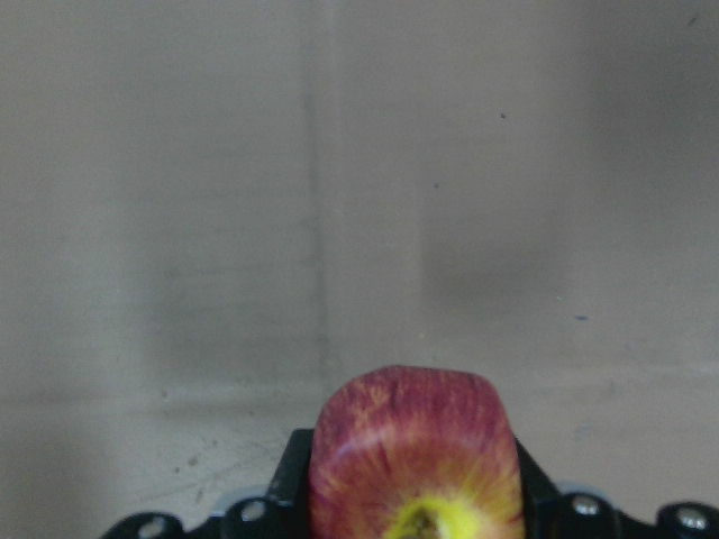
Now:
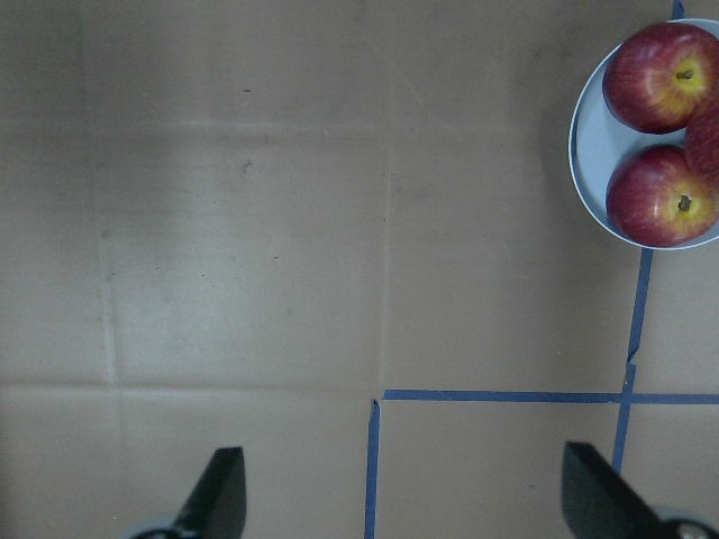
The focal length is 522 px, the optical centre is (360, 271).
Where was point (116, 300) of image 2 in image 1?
out of view
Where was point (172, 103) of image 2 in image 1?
[462, 349]
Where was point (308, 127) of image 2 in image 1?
[680, 367]
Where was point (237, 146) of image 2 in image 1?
[566, 406]
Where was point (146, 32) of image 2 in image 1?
[421, 246]
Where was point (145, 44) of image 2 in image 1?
[420, 264]
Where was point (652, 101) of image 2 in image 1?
out of view
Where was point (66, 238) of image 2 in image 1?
out of view
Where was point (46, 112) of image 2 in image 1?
[263, 378]
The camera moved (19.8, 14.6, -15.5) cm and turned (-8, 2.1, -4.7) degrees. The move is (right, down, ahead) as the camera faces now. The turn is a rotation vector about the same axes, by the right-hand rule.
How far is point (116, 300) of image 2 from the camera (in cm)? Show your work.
In image 1: out of view, so can't triangulate
Depth ≈ 46.9 cm
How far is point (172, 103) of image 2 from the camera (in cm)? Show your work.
In image 1: (462, 349)
Lens distortion: small
Corrected for the turn = (462, 349) rotated by (8, -2.1, 4.7) degrees = (438, 283)
Disparity in x = 438 − 172 = 266 px
Pixels from centre = 438 − 360 = 78 px
Depth = (focal length × move right − pixels from centre × move ahead) ÷ disparity = (522 × 19.8 − 78 × (-15.5)) ÷ 266 = (10335.6 − (-1209)) ÷ 266 = 11544.6 ÷ 266 = 43.4 cm
